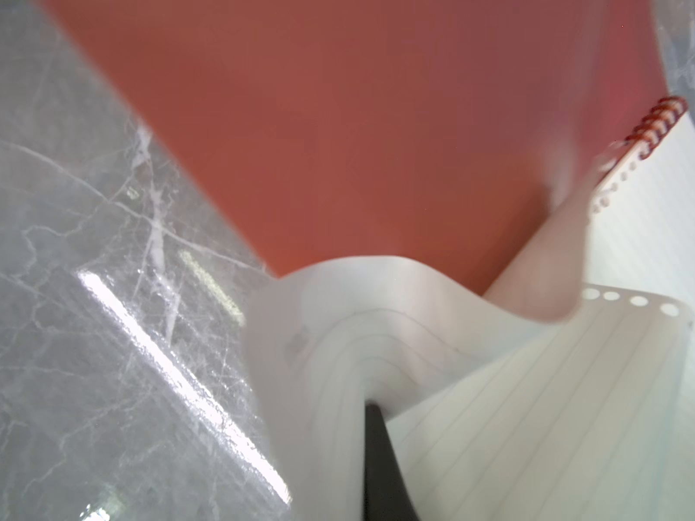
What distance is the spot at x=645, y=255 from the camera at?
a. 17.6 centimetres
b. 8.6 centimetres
a. 17.6 centimetres
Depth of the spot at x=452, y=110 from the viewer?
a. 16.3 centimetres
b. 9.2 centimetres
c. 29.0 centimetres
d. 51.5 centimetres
a. 16.3 centimetres
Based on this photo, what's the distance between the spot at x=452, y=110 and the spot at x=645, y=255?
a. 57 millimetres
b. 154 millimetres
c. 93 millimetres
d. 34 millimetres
b. 154 millimetres
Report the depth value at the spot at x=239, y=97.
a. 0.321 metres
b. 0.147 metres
b. 0.147 metres
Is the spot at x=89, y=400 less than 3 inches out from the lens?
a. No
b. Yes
a. No
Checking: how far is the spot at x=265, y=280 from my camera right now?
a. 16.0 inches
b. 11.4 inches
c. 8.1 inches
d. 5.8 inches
d. 5.8 inches
